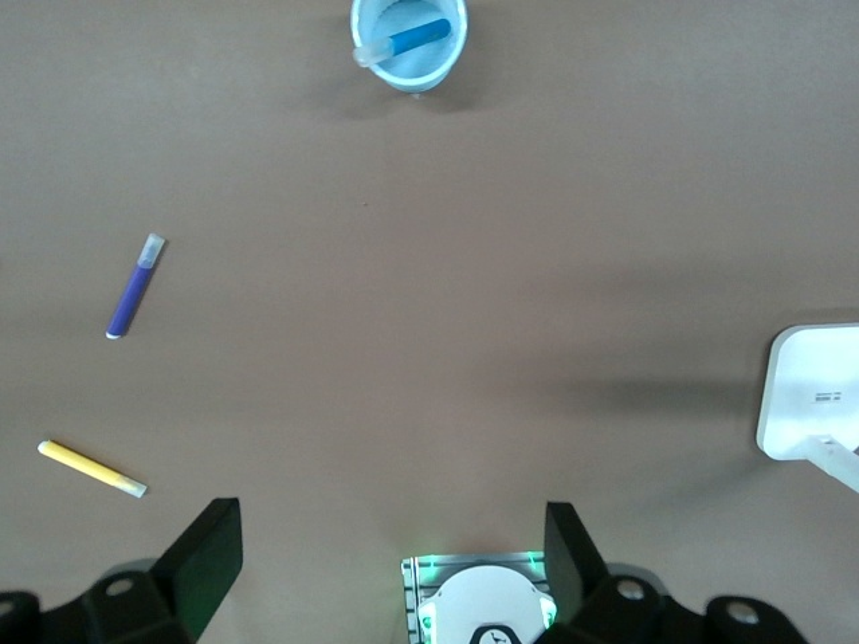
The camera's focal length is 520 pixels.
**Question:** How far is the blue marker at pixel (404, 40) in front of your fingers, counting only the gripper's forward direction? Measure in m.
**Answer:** Roughly 0.305m

